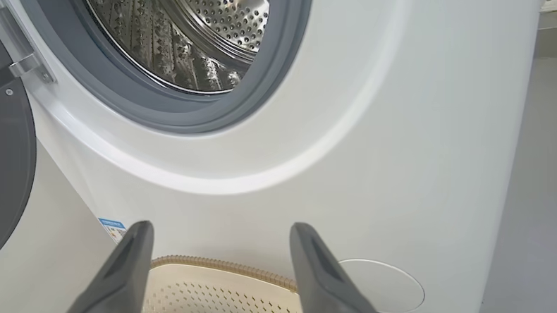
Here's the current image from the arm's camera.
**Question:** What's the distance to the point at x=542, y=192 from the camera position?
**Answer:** The camera is 0.617 m from the point at x=542, y=192.

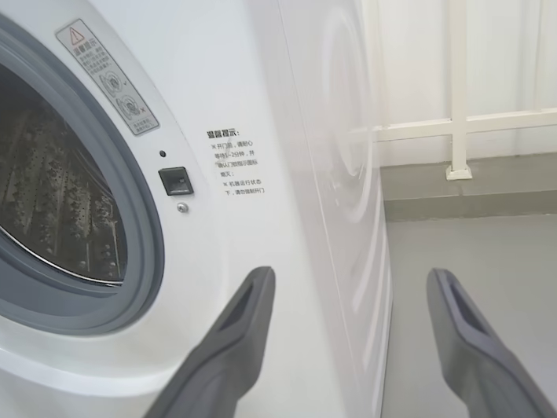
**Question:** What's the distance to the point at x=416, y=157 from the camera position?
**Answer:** The camera is 1.217 m from the point at x=416, y=157.

